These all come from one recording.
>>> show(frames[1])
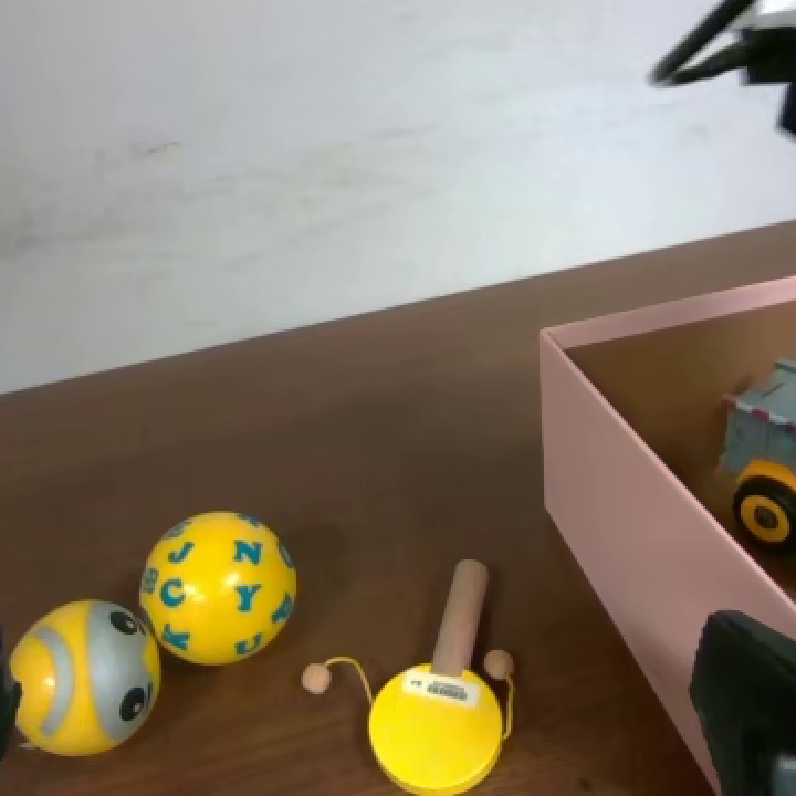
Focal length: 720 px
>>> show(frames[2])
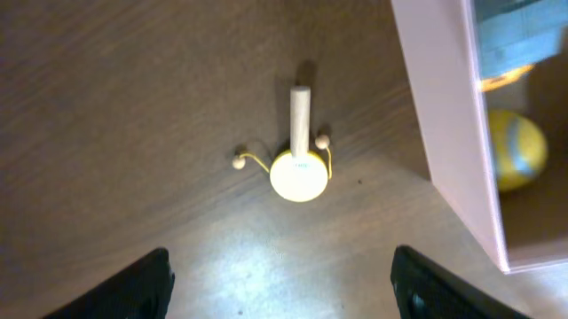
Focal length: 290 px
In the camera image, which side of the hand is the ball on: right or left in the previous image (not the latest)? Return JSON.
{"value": "left"}
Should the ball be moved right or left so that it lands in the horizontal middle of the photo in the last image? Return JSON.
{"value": "left"}
